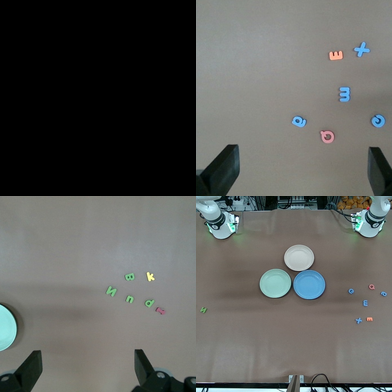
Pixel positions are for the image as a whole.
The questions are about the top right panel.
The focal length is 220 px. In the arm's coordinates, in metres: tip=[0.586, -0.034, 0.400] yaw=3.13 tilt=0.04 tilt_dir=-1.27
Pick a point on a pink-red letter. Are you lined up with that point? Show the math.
Pink-red letter: at (327, 136)
Where the gripper would land: (316, 90)
Gap right in the image ~ 0.026 m
Gap up in the image ~ -0.124 m
Image right, in the arm's axes = (cos(yaw), sin(yaw)) = (cos(3.13), sin(3.13)) = (-1.000, 0.012)
Image up, in the arm's axes = (-sin(yaw), cos(yaw)) = (-0.012, -1.000)
Move = gap right * image right + gap up * image up = 0.026 * (-1.000, 0.012) + (-0.124) * (-0.012, -1.000) = (-0.025, 0.124) m
New position = tip + move = (0.586, -0.034) + (-0.025, 0.124) = (0.561, 0.090) m
Length of the move = sqrt((-0.025)**2 + 0.124**2) = 0.126 m
Lined up (within 0.02 m)? 0.126 >= 0.02, so no
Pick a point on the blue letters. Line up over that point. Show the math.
Blue letters: at (344, 94)
Where the gripper would land: (316, 90)
Gap right in the image ~ 0.072 m
Gap up in the image ~ -0.011 m
Image right, in the arm's axes = (cos(yaw), sin(yaw)) = (cos(3.13), sin(3.13)) = (-1.000, 0.012)
Image up, in the arm's axes = (-sin(yaw), cos(yaw)) = (-0.012, -1.000)
Move = gap right * image right + gap up * image up = 0.072 * (-1.000, 0.012) + (-0.011) * (-0.012, -1.000) = (-0.072, 0.012) m
New position = tip + move = (0.586, -0.034) + (-0.072, 0.012) = (0.514, -0.022) m
Length of the move = sqrt((-0.072)**2 + 0.012**2) = 0.073 m
Lined up to begin with (within 0.02 m)? 0.073 >= 0.02, so no
